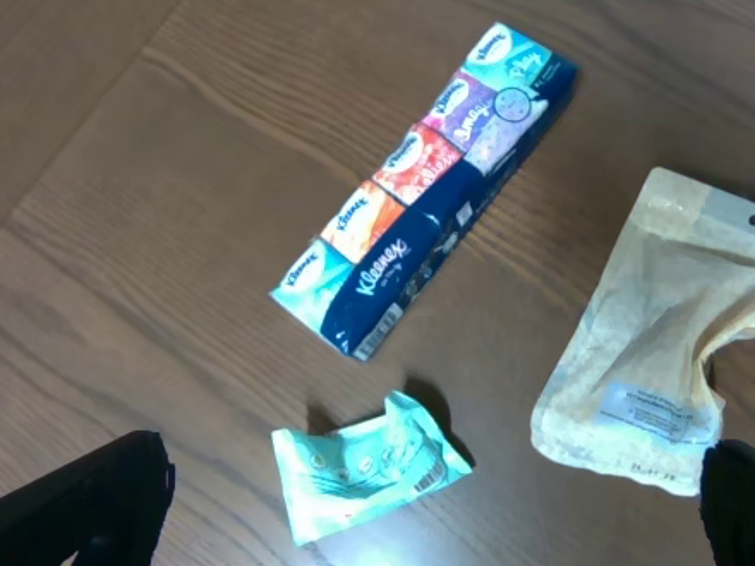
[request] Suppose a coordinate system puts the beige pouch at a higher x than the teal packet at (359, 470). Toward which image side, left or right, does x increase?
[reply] right
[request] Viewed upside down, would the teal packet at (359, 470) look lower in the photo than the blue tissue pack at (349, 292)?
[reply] no
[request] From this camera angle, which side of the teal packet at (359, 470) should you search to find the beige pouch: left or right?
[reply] right
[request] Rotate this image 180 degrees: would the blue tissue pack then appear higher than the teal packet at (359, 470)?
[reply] no
